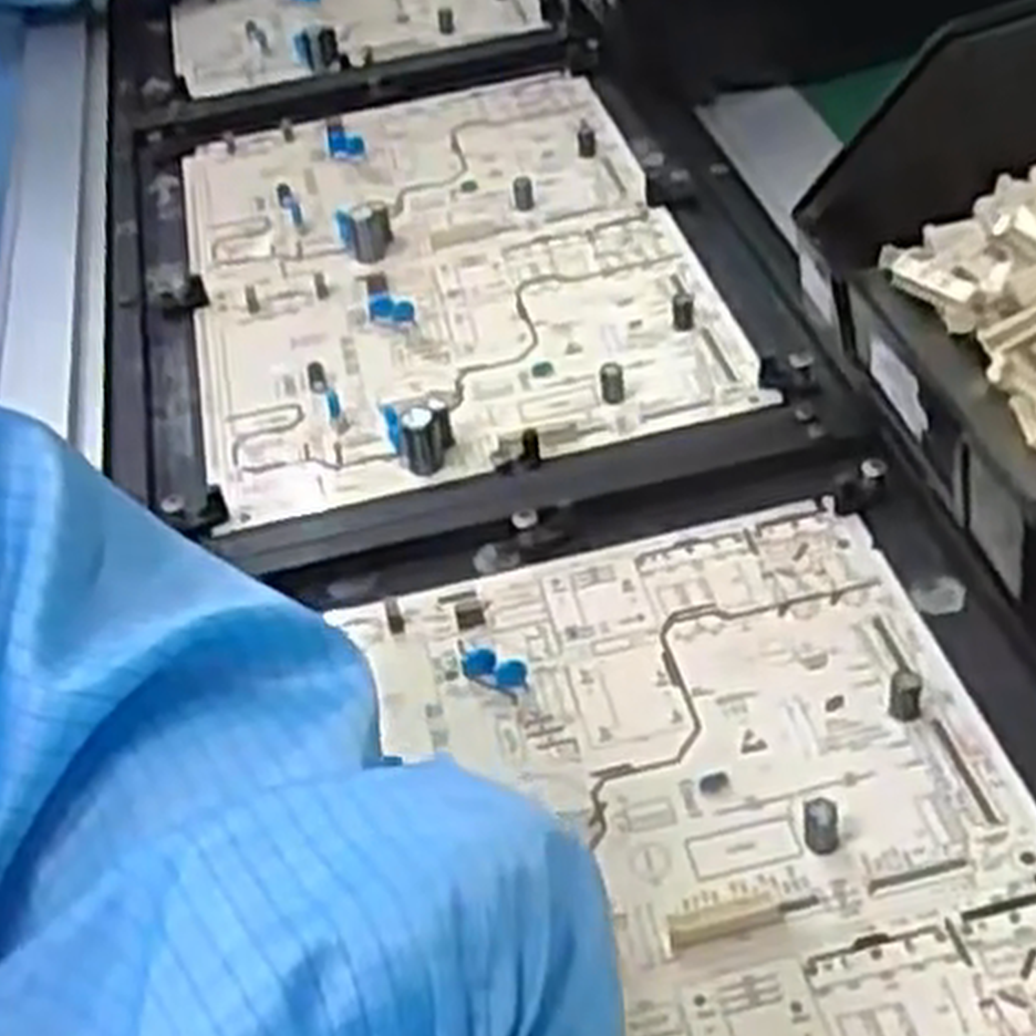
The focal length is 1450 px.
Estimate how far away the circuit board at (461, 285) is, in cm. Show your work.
Edge pixels: (203, 482), (760, 358)
Actual size ≈ 23.3 cm
Size in pixels = √((760 - 203)² + (482 - 358)²) = 571 px
Depth = focal length × actual size / size in pixels = 1450 × 23.3 / 571 = 59.2 cm
